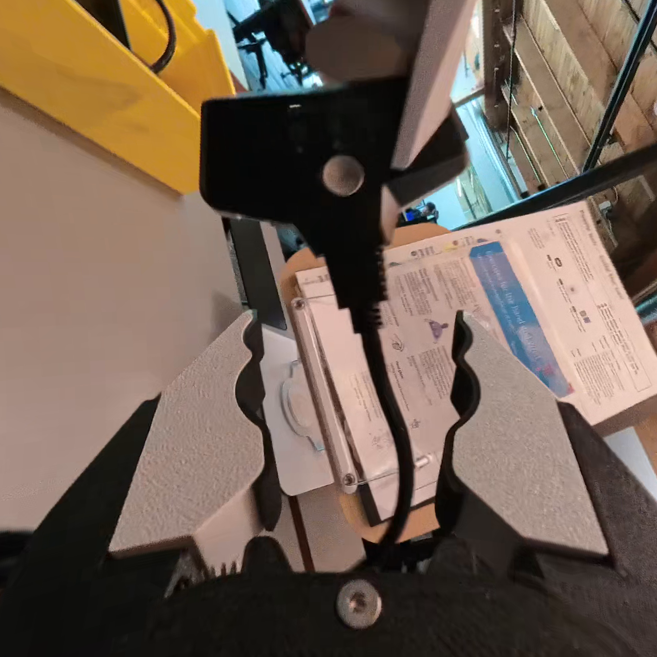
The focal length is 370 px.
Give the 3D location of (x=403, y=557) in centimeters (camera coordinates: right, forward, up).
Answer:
(18.8, 88.5, -57.2)

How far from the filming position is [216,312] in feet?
1.50

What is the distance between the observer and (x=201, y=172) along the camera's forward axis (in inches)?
5.48

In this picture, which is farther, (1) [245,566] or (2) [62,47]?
(2) [62,47]

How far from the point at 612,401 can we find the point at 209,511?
0.52m

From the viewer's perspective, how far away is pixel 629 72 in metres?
3.16

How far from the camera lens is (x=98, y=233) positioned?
34.9 cm

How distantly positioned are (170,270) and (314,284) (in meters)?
0.15

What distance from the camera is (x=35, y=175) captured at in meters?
0.32

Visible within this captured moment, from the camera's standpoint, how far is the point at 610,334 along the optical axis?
0.46 m

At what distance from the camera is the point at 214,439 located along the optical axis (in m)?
0.08

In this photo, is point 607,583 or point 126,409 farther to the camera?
point 126,409

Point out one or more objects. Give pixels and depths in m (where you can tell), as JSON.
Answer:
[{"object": "black HDMI cable", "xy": [387, 404]}, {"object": "white printed sheet", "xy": [539, 308], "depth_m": 0.451}, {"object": "black moulded plug", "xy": [294, 159], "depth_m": 0.133}]

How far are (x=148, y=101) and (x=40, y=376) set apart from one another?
0.25m

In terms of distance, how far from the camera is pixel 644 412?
0.44 meters

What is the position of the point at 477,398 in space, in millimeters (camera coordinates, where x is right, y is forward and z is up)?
(36, 87, -17)

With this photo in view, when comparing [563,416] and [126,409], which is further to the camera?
[126,409]
